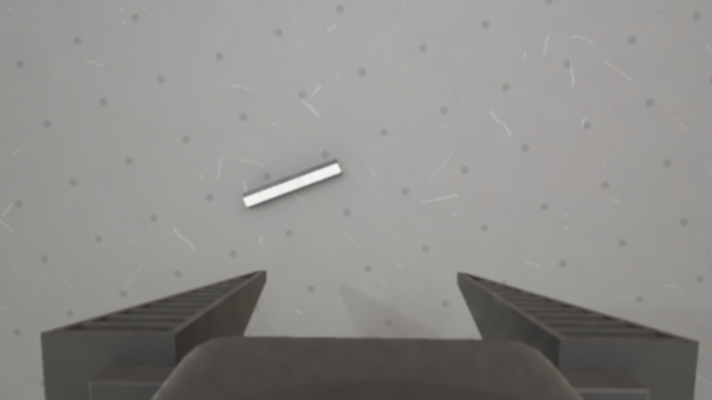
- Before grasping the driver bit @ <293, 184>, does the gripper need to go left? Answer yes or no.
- Yes
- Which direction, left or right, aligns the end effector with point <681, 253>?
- Right
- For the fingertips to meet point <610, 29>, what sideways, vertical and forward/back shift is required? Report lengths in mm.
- Right: 110 millimetres; up: 98 millimetres; forward: 49 millimetres
